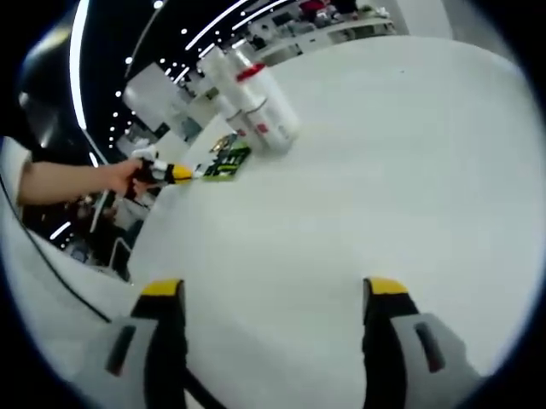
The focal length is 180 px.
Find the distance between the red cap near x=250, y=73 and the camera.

7.2 in.

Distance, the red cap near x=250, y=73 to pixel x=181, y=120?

172.9 in.

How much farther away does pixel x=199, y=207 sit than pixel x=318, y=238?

5.8 in.

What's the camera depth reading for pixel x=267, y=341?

4.9 in.

